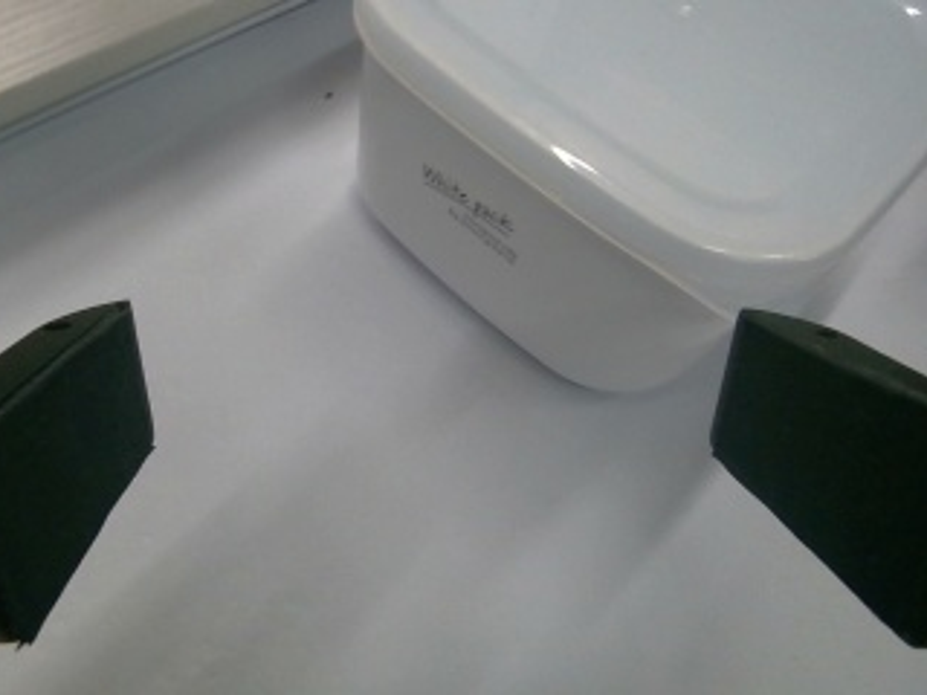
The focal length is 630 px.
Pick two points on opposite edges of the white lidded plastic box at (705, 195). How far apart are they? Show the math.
Physical size ≈ 11.3 cm
Opposite edges: (363, 195), (896, 195)
Size in pixels = 896 - 363 = 533 px
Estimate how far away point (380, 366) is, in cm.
15.7
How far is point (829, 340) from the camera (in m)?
0.081
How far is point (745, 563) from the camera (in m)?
0.142
